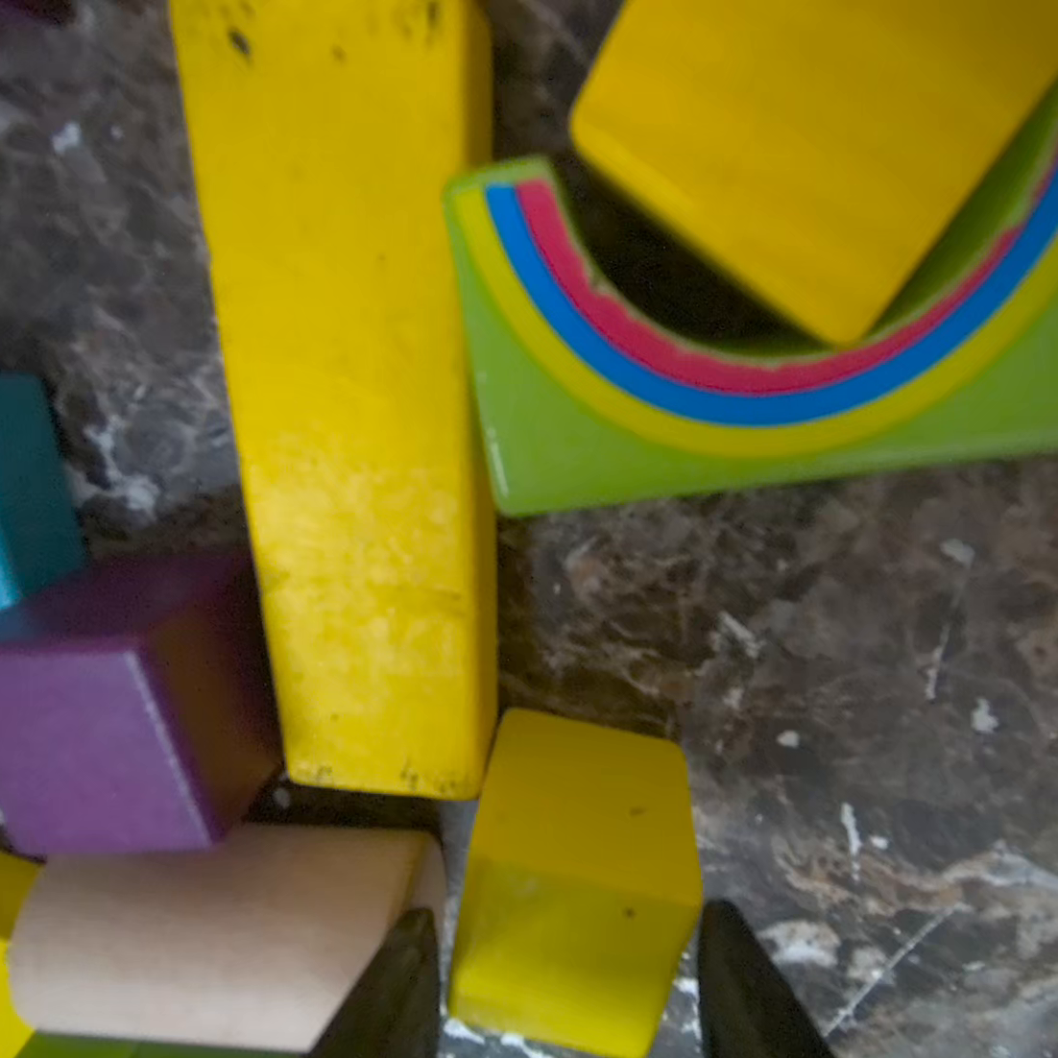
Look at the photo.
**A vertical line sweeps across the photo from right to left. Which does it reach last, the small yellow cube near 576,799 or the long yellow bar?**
The long yellow bar

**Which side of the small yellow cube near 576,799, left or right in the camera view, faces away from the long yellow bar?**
Right

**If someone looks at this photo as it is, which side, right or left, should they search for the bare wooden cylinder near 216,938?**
Left

